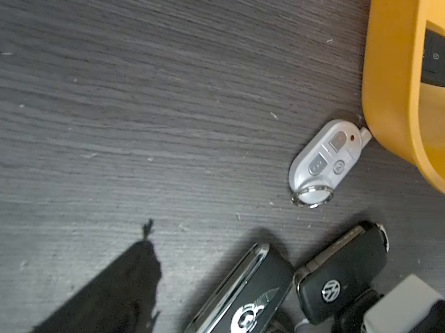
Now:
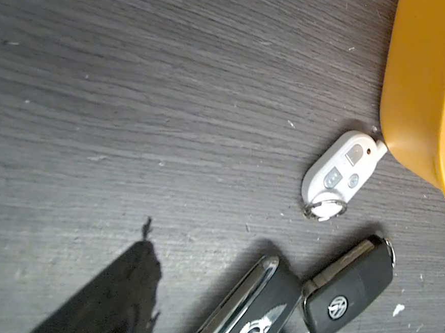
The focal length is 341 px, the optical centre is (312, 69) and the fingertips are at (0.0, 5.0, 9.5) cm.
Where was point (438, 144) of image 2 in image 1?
[409, 127]
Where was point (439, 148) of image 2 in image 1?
[411, 130]
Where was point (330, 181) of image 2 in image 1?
[315, 168]
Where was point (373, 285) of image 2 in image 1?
[366, 269]
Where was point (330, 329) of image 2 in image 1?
[324, 312]
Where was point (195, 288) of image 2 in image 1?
[191, 276]
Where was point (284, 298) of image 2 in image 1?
[276, 282]
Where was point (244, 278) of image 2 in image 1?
[237, 265]
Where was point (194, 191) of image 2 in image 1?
[183, 183]
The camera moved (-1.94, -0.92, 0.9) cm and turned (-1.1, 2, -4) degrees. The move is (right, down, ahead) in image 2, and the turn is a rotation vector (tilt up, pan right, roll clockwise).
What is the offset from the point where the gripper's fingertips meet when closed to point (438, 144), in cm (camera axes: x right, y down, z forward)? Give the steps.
Same point in image 1: (409, 127)
Lens distortion: small
Corrected for the turn = (409, 127) rotated by (1.1, -2, 4) degrees = (392, 126)
Shift in x = 392 - 438 = -46 px
Pixels from centre = 392 - 312 = 80 px
Depth = (focal length * move right - pixels from centre * move ahead) / shift = (341 * (-1.94) - 80 * 0.9) / (-46) = (-661.54 - 72) / (-46) = -733.54 / (-46) = 15.9 cm
Right of the camera: about 5.9 cm
Down from the camera: about 3.3 cm
From the fingertips = (right, down, depth) - fingertips = (5.9, 3.3, 15.9) - (0.0, 5.0, 9.5) = (5.9, -1.7, 6.4) cm
Is that point where the fingertips would close? no
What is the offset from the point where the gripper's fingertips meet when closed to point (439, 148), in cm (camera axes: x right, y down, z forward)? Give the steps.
Same point in image 1: (411, 130)
Lens distortion: small
Corrected for the turn = (411, 130) rotated by (1.1, -2, 4) degrees = (394, 129)
Shift in x = 394 - 439 = -45 px
Pixels from centre = 394 - 312 = 82 px
Depth = (focal length * move right - pixels from centre * move ahead) / shift = (341 * (-1.94) - 82 * 0.9) / (-45) = (-661.54 - 73.8) / (-45) = -735.34 / (-45) = 16.3 cm
Right of the camera: about 6.1 cm
Down from the camera: about 3.6 cm
From the fingertips = (right, down, depth) - fingertips = (6.1, 3.6, 16.3) - (0.0, 5.0, 9.5) = (6.1, -1.4, 6.8) cm
Is that point where the fingertips would close? no
